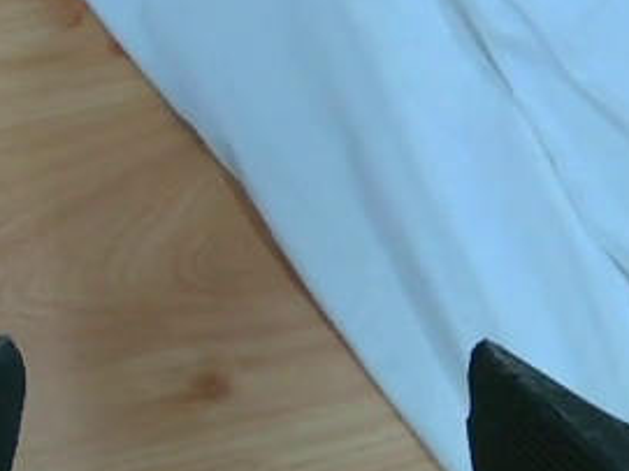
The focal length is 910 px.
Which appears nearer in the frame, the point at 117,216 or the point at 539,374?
the point at 539,374

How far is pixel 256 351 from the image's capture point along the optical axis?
0.364m

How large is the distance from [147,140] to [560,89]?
0.177 m

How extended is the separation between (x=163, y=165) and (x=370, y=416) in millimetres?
132

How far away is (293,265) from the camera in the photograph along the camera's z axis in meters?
0.370

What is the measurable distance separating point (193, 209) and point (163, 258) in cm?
2.3

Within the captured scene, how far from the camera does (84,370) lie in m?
0.349

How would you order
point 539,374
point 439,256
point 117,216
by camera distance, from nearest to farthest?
point 539,374
point 117,216
point 439,256

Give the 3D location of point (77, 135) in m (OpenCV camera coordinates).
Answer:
(-0.095, -0.040, 0.356)

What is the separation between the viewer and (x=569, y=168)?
1.295 ft

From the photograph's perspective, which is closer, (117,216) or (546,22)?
(117,216)

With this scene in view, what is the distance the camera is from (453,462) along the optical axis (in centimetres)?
37.6

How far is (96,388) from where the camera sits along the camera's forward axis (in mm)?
350

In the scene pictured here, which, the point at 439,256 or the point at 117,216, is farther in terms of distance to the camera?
the point at 439,256

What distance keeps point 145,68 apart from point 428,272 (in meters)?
0.143

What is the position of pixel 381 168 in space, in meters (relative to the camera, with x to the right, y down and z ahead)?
(0.027, -0.028, 0.379)

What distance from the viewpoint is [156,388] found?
0.355m

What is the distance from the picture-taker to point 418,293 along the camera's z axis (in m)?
0.380

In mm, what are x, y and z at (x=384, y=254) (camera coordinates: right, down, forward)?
(28, 8, 378)

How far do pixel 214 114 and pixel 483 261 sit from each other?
0.127 meters

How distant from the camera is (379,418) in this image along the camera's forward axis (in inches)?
14.69

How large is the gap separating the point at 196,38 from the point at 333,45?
0.187 feet

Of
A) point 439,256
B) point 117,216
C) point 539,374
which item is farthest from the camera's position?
point 439,256
